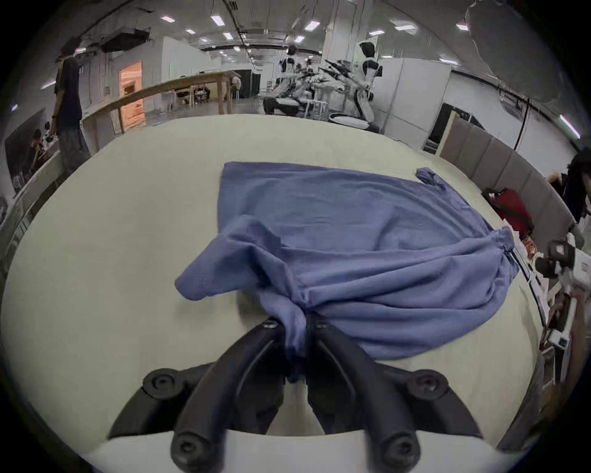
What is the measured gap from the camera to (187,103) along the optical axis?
4.026 m

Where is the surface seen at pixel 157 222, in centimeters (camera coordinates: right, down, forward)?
(-15.5, -1.6, 15.6)

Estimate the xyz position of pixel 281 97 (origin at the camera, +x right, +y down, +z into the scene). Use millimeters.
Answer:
(-275, -2773, 2755)

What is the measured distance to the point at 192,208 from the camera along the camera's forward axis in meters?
0.178

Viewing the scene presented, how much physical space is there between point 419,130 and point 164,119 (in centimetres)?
591.0

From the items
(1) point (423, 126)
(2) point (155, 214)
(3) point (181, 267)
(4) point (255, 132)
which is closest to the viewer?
(3) point (181, 267)

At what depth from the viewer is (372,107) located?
2738mm

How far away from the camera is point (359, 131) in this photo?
70.2 cm

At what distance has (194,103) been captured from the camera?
4.207 metres

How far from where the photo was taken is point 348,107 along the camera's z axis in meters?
3.319

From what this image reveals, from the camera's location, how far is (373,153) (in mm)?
437

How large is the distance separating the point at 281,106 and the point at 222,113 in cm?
206.8

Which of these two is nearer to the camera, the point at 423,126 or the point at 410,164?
the point at 410,164

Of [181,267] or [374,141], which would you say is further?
[374,141]

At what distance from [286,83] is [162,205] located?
145.64 inches

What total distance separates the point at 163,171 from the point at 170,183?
0.058 meters

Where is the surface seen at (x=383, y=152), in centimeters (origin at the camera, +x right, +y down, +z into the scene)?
(28.0, -27.1, 47.3)

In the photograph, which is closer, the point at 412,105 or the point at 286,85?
the point at 412,105

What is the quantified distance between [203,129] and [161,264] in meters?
0.506

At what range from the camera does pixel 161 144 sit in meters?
0.342

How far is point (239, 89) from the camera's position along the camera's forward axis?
15.581ft

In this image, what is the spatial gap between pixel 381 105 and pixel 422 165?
3255 millimetres

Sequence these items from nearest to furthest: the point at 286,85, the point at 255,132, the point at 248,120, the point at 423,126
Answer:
the point at 255,132 < the point at 248,120 < the point at 423,126 < the point at 286,85
